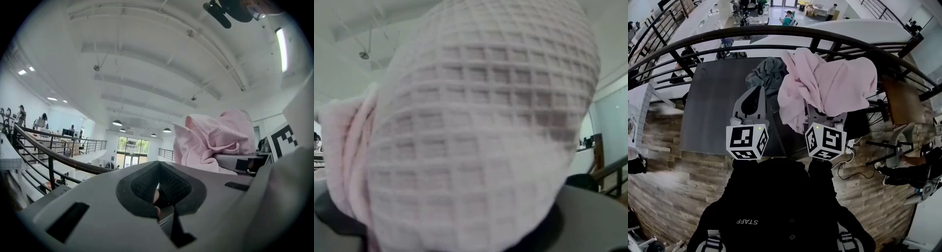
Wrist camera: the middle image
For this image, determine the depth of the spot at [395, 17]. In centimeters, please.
~149 centimeters.

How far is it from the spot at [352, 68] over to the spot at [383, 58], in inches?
~35 inches.

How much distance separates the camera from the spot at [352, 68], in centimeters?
~205 centimeters.

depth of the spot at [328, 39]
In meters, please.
~1.13 meters.

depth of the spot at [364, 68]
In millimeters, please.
~2431 millimeters.

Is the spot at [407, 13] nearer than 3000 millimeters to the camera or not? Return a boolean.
True

